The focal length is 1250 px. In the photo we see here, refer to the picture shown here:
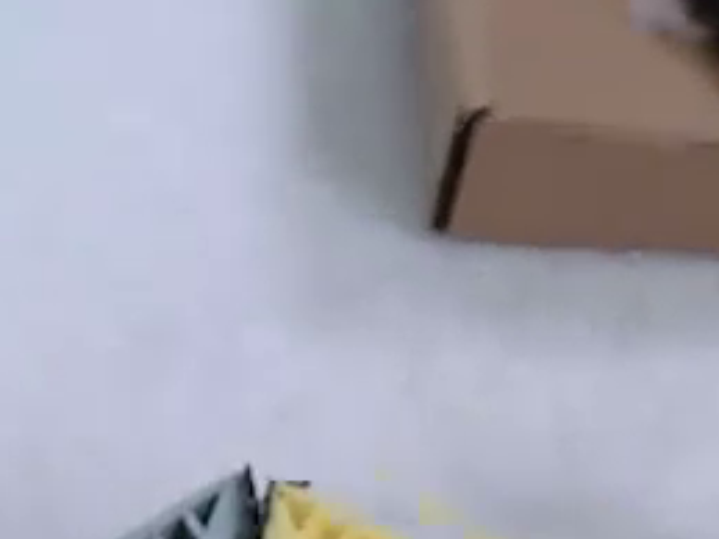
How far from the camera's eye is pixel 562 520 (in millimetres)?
241

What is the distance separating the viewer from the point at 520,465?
24.7 centimetres

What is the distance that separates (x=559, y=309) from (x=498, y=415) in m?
0.031

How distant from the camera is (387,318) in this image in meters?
0.264

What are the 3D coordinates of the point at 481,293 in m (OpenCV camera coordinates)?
(0.026, 0.005, 0.270)

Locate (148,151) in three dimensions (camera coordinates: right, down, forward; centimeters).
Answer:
(-4.8, -2.7, 28.2)

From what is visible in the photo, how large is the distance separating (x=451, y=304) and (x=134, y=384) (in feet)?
0.227

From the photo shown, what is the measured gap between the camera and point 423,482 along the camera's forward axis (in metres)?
0.243

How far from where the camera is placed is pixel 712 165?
0.840 ft

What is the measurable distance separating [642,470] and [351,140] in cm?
9.9

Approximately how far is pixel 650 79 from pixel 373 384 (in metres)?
0.111

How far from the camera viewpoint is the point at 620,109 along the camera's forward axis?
0.300 m

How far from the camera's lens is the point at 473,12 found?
0.256m

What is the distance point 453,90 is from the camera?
254 mm

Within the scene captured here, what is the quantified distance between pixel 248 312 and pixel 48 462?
0.051 metres

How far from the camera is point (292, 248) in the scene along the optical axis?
271 millimetres

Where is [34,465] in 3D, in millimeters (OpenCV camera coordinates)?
(-61, 37, 236)

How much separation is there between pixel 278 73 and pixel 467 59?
6.5cm
